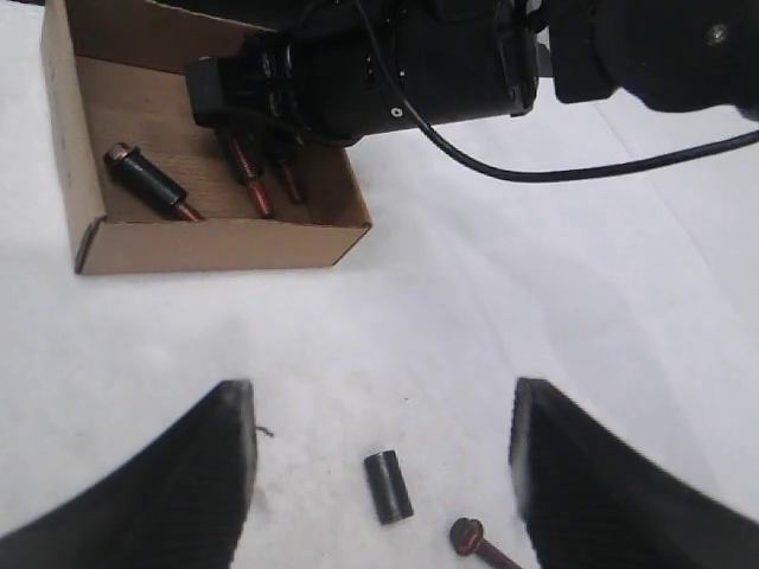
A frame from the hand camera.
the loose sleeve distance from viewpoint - 0.295m
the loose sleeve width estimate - 0.018m
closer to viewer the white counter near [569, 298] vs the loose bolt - the loose bolt
